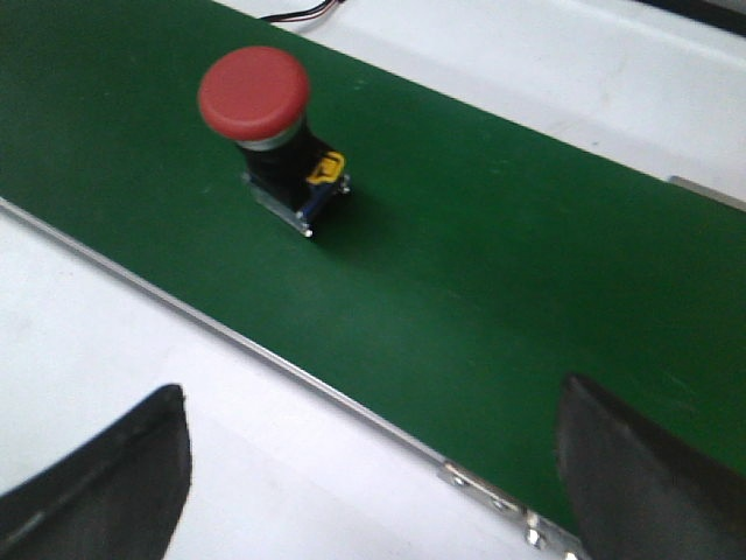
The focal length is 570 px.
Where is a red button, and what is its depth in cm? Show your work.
Location: (254, 92)
Opposite edges: (198, 93), (309, 93)
Size in the image = 309 − 198 = 111 px
Actual size ≈ 3.4 cm
Depth = focal length × actual size ÷ size in the image = 570 × 3.4 ÷ 111 = 17.5 cm
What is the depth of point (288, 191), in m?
0.22
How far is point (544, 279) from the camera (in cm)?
23.7
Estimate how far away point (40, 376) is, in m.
0.31
